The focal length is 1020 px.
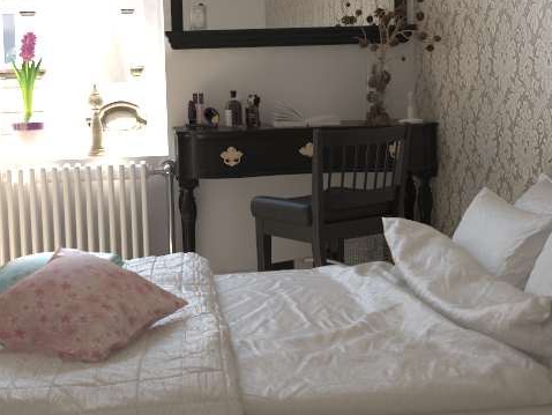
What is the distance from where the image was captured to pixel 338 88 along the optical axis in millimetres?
4589

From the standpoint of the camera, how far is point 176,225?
457 centimetres

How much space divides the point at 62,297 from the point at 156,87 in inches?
105

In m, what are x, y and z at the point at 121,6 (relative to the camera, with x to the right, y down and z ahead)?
(-0.71, -0.93, 4.64)

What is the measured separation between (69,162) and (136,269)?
5.83ft

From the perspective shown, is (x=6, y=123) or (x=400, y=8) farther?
(x=6, y=123)

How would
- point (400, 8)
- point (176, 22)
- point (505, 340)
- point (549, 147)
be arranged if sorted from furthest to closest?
point (176, 22)
point (400, 8)
point (549, 147)
point (505, 340)

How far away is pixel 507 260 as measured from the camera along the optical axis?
105 inches

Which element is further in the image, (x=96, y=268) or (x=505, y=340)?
(x=96, y=268)

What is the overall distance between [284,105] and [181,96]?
1.50ft

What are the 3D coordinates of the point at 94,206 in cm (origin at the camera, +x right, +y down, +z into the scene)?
(-81, -1, 450)

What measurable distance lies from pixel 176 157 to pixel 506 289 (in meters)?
2.25

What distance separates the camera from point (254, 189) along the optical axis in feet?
15.1

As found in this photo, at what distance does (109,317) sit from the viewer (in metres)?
2.11

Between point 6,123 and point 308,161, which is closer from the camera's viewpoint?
point 308,161

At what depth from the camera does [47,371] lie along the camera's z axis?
201 cm

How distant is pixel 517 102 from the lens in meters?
3.43

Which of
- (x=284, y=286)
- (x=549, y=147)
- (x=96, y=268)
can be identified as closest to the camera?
(x=96, y=268)

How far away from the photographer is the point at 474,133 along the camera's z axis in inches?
153

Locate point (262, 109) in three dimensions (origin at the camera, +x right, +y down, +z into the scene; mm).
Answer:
(-60, -441, 4552)

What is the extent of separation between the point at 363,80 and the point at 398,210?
952mm

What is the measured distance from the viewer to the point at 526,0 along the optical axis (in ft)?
10.9

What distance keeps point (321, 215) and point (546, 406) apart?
5.52 feet
